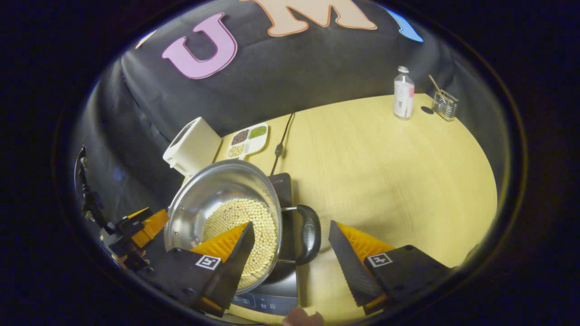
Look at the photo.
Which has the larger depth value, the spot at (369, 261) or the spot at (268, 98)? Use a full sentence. Of the spot at (369, 261) and the spot at (268, 98), the camera is farther from the spot at (268, 98).
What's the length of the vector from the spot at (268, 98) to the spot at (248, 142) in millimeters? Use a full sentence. Taking depth into account, the spot at (268, 98) and the spot at (248, 142) are 202 mm apart.
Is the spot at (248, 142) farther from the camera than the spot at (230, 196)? Yes
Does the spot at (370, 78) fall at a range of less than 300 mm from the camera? No
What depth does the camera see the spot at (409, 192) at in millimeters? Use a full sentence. The camera's distance to the spot at (409, 192) comes out to 223 mm.
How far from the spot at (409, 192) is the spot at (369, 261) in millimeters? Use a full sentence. The spot at (409, 192) lies at a distance from the spot at (369, 261) of about 253 mm.
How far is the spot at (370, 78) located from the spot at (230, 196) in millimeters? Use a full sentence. The spot at (370, 78) and the spot at (230, 196) sit about 627 mm from each other.
